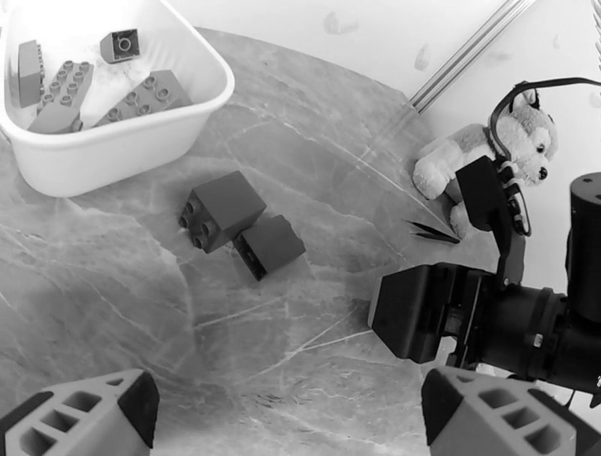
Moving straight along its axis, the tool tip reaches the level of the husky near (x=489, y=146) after 285 mm.
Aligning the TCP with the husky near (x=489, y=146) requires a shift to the right.
